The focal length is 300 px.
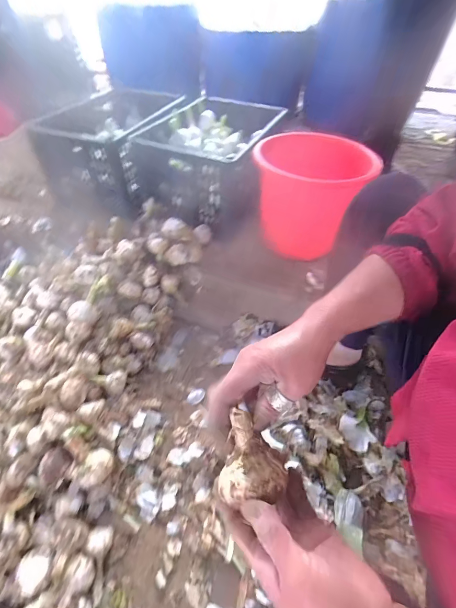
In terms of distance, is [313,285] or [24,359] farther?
[313,285]

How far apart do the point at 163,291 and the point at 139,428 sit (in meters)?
0.32

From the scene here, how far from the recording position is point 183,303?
744 millimetres

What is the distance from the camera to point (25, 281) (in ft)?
2.68

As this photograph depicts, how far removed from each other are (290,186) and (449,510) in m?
0.57

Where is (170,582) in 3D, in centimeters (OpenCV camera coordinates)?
(-9.2, 44.8, 47.6)

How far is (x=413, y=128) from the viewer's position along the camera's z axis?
1.58 meters

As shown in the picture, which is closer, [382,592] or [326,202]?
[382,592]

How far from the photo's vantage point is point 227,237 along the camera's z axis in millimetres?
856

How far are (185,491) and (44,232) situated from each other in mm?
772

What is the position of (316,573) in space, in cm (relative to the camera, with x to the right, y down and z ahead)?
(5.9, 17.9, 19.6)

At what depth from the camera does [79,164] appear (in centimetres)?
82.6

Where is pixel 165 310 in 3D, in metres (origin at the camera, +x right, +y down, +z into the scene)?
(-0.145, 0.015, 0.687)

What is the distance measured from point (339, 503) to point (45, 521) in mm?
505

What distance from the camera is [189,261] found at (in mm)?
763

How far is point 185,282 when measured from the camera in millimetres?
757

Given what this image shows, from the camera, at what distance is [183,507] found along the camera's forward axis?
1.781ft

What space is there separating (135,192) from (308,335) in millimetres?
780

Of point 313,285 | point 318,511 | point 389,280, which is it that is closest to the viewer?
point 389,280

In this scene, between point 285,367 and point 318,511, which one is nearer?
point 285,367

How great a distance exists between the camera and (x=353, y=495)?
1.799 ft

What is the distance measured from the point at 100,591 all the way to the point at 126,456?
189mm

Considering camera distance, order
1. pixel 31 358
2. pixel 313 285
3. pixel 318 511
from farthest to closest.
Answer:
pixel 313 285, pixel 31 358, pixel 318 511
